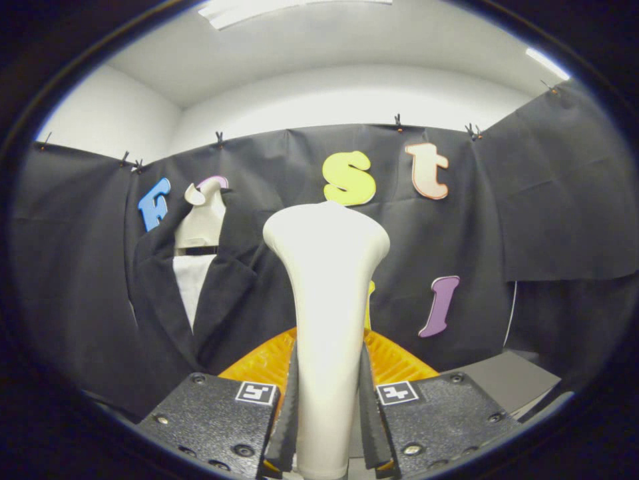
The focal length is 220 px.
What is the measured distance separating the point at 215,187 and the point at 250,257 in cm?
16.9

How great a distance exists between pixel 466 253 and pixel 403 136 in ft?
2.03

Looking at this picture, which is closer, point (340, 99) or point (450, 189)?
point (450, 189)

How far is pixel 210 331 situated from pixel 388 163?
32.34 inches

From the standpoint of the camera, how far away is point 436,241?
2.384ft

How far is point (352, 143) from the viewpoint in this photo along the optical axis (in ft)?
2.58

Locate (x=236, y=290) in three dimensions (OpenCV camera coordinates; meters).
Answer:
(-0.116, 0.079, 0.280)

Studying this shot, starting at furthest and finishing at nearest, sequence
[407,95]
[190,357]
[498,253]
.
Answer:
[407,95] → [498,253] → [190,357]

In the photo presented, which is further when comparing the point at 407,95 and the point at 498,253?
the point at 407,95

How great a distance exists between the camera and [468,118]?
746 mm

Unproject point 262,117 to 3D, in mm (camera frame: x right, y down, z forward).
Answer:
(-302, -726, 934)

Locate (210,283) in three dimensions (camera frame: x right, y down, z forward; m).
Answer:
(-0.160, 0.070, 0.283)

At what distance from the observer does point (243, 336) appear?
0.27 meters

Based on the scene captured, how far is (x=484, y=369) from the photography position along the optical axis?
385 mm

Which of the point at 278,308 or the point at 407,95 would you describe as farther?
the point at 407,95

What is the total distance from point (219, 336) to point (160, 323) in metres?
0.13

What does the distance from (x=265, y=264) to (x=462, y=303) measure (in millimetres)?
829

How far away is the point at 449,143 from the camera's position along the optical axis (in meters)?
0.76

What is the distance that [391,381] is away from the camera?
70 millimetres

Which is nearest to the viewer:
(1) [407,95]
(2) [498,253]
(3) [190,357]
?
(3) [190,357]

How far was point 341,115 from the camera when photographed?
0.82 m

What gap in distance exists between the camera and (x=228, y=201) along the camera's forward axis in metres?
0.34

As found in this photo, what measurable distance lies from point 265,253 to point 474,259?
2.708 feet
